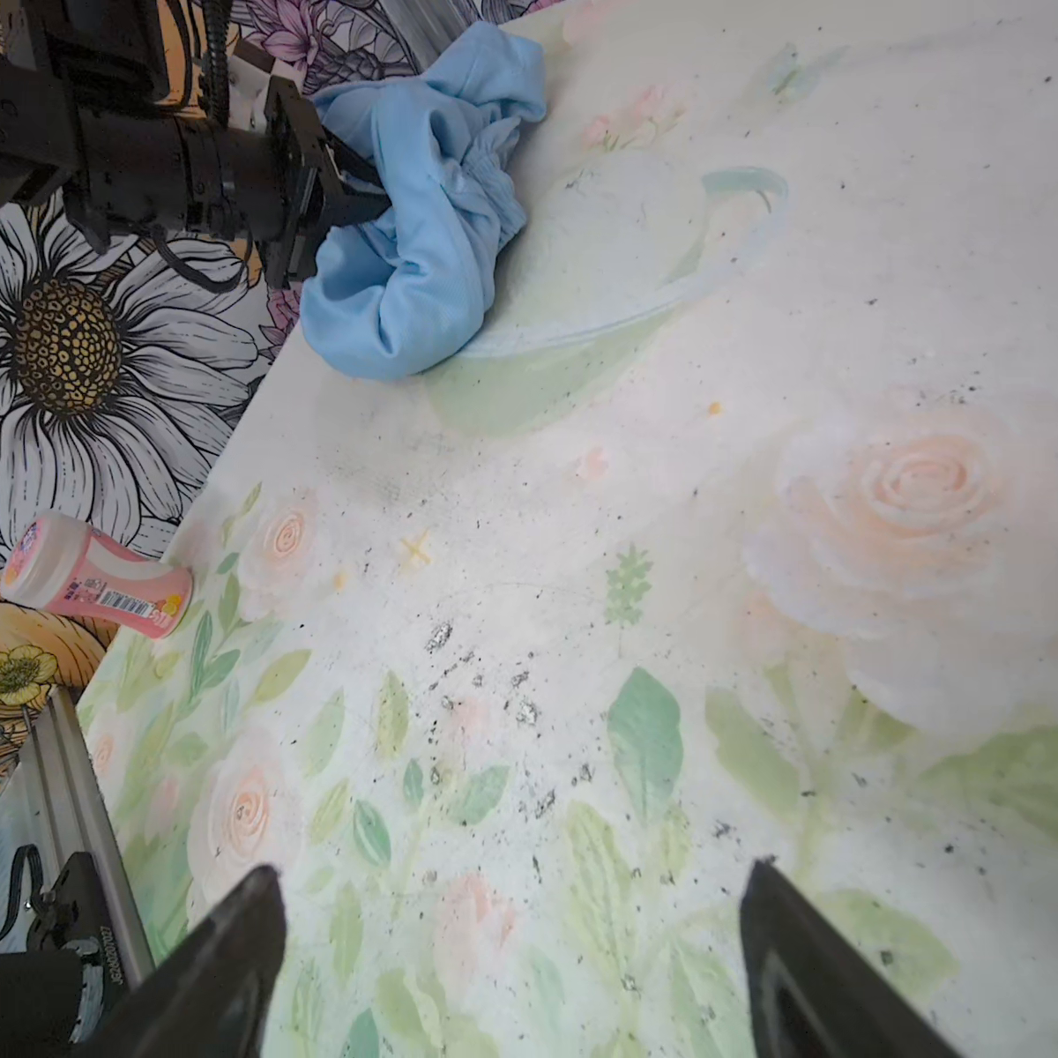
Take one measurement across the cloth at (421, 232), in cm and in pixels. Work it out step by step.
Real size ≈ 20.6 cm
Edges: (413, 372), (431, 65)
Size in the image = sqrt((431 - 413)^2 + (372 - 65)^2) = 308 px
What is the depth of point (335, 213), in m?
0.38
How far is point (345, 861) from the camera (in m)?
0.29
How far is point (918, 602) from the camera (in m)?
0.19
